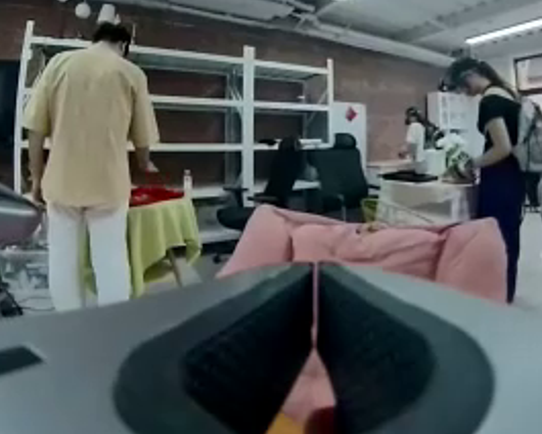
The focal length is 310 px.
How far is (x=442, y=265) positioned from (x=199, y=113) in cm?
300.1

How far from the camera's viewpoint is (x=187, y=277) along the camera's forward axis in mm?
2499

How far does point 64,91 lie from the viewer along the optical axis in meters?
1.120

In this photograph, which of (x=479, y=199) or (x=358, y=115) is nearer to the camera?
(x=479, y=199)

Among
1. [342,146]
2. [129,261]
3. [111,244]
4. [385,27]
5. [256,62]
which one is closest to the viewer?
[111,244]

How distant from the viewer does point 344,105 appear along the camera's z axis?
3.253m

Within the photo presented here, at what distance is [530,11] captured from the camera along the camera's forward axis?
8.366 feet

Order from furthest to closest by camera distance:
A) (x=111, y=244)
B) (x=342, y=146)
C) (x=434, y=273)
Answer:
(x=342, y=146), (x=111, y=244), (x=434, y=273)

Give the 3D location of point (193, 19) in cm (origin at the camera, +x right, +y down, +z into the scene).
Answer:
(-93.1, -206.5, 290.3)

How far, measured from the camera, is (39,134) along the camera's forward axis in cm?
116.9

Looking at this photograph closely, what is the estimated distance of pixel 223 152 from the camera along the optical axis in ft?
10.839

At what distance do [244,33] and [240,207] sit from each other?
2.003 m

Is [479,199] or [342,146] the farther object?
[342,146]

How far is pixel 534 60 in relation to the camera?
3373 mm

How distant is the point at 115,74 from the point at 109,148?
0.313m

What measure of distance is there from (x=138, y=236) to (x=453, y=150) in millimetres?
2102

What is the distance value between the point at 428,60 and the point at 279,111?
9.244ft

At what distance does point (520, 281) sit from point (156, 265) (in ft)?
8.053

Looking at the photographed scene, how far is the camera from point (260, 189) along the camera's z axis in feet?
10.349

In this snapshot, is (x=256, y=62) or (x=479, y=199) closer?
(x=479, y=199)

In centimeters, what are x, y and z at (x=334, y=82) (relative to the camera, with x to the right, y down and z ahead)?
(81.9, -173.3, 374.8)

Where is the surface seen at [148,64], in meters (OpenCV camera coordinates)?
(-1.263, -1.409, 2.749)

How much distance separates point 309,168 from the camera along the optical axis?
3341 mm
